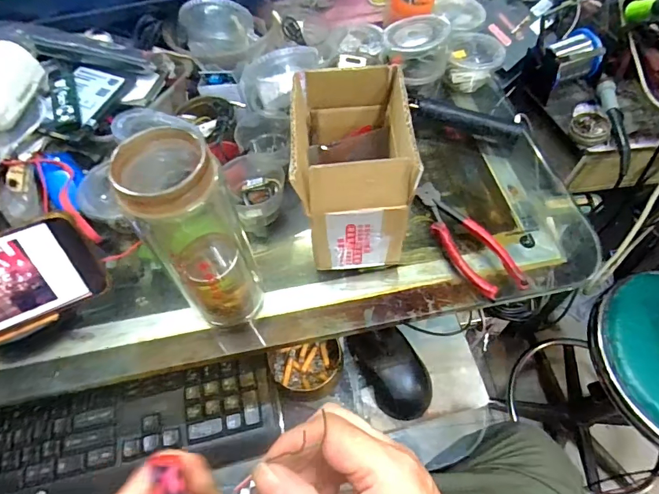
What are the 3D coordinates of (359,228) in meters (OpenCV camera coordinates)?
(0.025, -0.016, 0.353)

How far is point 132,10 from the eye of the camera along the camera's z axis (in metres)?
0.500

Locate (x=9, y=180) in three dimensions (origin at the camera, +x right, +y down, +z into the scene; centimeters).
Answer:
(-31.0, -6.5, 41.9)

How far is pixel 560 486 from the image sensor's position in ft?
1.696

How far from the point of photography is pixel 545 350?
1.063 m

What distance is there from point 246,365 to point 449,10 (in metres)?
0.530

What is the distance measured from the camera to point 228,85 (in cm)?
47.0

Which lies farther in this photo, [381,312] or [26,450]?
[26,450]

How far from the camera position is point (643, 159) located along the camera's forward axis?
1.781 feet

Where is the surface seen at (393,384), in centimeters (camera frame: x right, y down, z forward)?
(6.8, 14.3, 44.1)

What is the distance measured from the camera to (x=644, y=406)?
22.52 inches

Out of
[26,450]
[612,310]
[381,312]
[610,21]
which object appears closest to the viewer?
[381,312]

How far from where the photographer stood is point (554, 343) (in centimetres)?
102.1

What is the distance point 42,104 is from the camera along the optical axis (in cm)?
42.7

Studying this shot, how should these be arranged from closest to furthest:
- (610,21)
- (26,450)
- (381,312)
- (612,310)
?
(381,312), (26,450), (610,21), (612,310)

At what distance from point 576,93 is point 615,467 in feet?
2.670

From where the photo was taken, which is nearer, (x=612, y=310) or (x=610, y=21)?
(x=610, y=21)

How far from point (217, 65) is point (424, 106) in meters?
0.245

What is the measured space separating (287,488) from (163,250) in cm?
20.3

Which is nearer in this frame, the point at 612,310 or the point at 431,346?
the point at 431,346

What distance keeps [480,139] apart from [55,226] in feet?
1.440

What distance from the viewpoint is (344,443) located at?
22.7cm

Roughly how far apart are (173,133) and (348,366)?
1.035 feet
